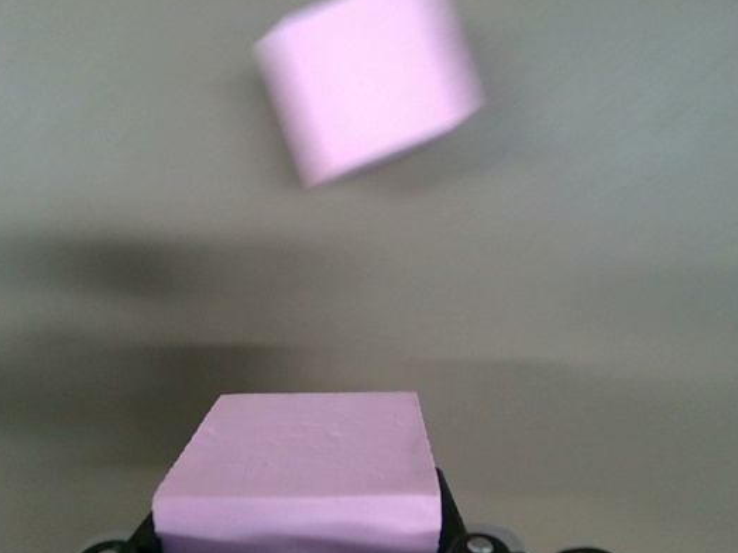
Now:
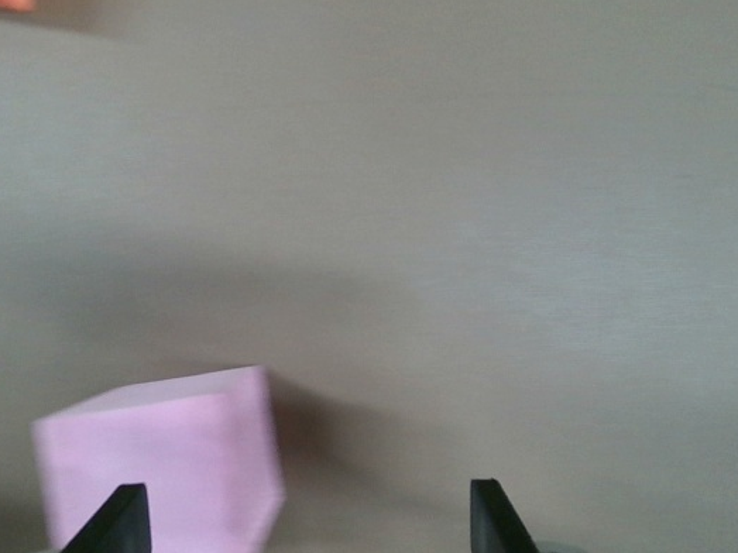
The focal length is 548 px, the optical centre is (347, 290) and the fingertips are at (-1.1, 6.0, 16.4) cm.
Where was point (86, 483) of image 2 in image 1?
[330, 77]
